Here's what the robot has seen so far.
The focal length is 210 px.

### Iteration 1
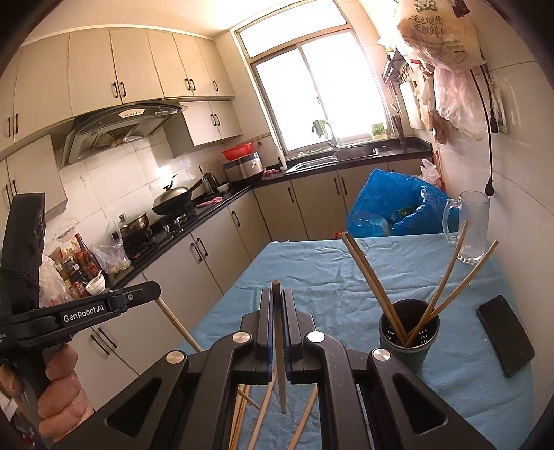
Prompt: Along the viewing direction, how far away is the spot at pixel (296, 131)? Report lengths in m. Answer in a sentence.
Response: Relative to the camera, the spot at pixel (296, 131) sits at a depth of 1.97 metres.

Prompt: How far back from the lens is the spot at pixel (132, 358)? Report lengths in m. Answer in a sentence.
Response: The camera sees the spot at pixel (132, 358) at a depth of 0.76 metres.

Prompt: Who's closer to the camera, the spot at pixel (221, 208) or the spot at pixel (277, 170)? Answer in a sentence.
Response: When the spot at pixel (221, 208) and the spot at pixel (277, 170) are compared by distance to the camera, the closer is the spot at pixel (221, 208).

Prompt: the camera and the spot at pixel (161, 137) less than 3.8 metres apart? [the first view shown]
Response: Yes


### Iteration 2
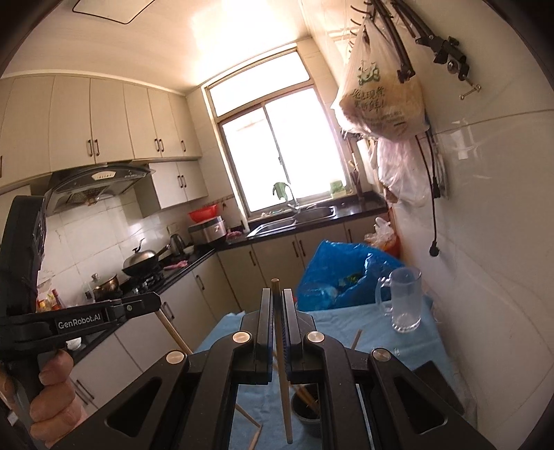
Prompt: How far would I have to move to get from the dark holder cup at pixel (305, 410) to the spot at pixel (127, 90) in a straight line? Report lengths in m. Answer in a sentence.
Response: The direct distance between the dark holder cup at pixel (305, 410) and the spot at pixel (127, 90) works out to 2.25 metres.

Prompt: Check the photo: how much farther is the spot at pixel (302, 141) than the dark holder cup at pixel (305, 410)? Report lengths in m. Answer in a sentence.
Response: The camera's distance to the spot at pixel (302, 141) is greater than its distance to the dark holder cup at pixel (305, 410) by 1.66 metres.

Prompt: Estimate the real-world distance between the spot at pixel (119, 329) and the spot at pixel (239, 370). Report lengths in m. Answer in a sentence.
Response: The spot at pixel (119, 329) and the spot at pixel (239, 370) sit about 1.19 metres from each other.

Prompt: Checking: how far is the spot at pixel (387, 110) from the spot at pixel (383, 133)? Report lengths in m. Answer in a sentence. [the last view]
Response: The spot at pixel (387, 110) and the spot at pixel (383, 133) sit about 0.07 metres from each other.

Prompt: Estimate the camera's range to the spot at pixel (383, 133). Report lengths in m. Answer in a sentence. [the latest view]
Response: Measured from the camera, the spot at pixel (383, 133) is 0.44 metres away.

